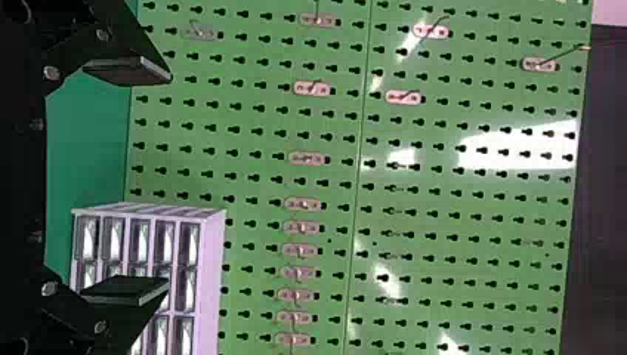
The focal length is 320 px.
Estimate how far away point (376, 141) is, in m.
0.722
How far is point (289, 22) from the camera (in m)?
0.687
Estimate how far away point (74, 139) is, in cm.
52.6
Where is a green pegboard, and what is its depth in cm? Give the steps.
Position in the image: (442, 185)
Edge pixels: (127, 177), (573, 177)
Size in pixels = 573 - 127 = 446 px
Real size ≈ 99.0 cm
Depth = focal length · real size / size in pixels = 320 · 99.0 / 446 = 71.0 cm
